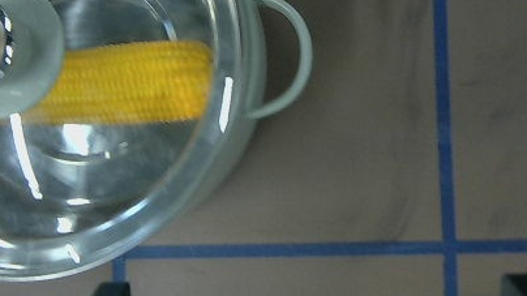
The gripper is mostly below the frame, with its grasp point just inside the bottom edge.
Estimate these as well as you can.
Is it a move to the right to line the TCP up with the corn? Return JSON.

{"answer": false}

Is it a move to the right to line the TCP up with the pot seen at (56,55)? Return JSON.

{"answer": false}

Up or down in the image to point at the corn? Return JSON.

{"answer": "up"}

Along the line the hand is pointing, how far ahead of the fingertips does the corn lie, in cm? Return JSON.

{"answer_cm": 20.8}

